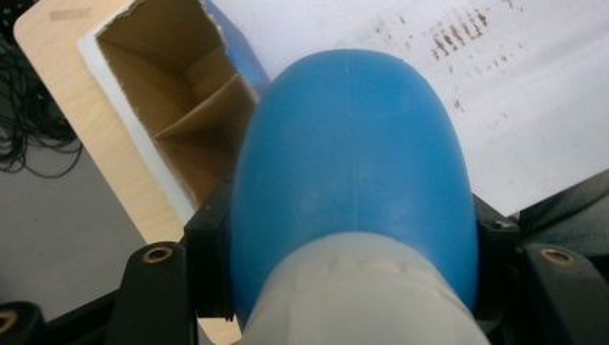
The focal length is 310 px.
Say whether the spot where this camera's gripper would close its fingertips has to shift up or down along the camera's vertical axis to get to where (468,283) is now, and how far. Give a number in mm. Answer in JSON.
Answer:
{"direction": "down", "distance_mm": 19}

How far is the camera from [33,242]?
121.1 centimetres

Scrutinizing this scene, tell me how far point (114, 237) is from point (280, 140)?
1326 millimetres

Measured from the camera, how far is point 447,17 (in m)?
0.378

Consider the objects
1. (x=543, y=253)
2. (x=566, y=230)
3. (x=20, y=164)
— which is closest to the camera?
(x=543, y=253)

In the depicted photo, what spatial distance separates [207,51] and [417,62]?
0.269 meters

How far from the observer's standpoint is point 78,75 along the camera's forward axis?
45.3 centimetres

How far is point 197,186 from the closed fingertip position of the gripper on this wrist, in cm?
21.7

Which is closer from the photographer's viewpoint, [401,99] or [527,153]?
[401,99]

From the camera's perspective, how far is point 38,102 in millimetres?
1102

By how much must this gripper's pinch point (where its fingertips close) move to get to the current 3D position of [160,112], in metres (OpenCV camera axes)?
(-0.151, -0.065, 0.192)

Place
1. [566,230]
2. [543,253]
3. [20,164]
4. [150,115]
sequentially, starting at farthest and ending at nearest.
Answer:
[20,164]
[566,230]
[150,115]
[543,253]

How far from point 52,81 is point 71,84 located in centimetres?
3.1

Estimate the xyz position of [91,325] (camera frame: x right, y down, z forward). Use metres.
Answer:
(-0.044, 0.032, 0.064)

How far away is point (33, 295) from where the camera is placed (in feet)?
4.095

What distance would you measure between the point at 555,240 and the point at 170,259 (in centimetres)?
66.1

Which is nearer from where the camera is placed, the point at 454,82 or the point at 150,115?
the point at 150,115

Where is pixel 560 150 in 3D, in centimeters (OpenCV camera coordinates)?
(32.3, -2.8, 38.7)

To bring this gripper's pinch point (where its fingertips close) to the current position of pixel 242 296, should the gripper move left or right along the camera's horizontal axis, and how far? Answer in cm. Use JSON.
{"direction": "left", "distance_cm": 2.5}

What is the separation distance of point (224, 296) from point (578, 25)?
49.2 cm

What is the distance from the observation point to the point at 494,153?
0.396m

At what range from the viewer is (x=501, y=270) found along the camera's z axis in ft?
0.246

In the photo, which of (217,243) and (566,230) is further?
(566,230)

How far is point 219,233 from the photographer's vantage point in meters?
0.074

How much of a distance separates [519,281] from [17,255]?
1687 mm

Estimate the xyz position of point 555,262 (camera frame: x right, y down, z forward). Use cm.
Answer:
(5.3, 1.9, 6.5)

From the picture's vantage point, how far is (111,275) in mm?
1191
